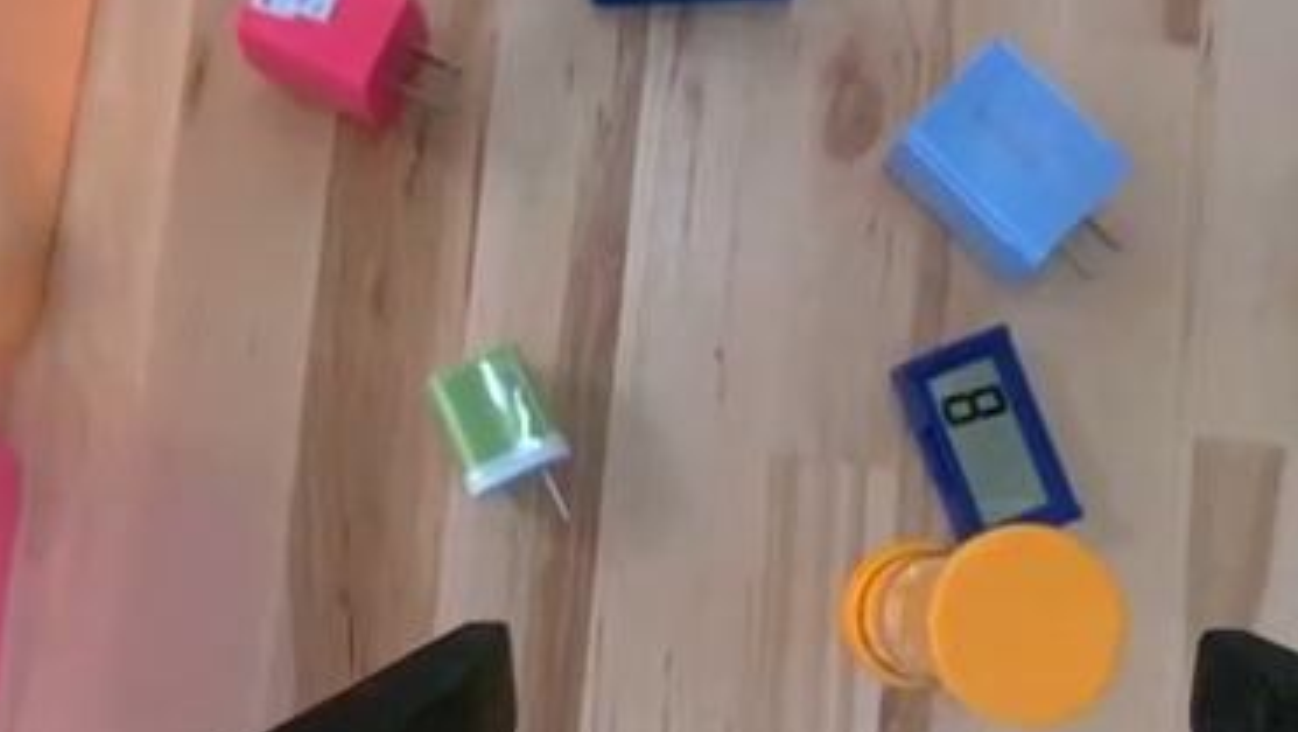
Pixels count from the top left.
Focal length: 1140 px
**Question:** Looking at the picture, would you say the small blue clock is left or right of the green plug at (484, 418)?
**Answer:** Right

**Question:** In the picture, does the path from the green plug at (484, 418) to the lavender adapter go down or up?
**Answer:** Up

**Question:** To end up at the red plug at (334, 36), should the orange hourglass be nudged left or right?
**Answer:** Left

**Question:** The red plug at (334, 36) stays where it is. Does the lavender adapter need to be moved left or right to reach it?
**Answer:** Left

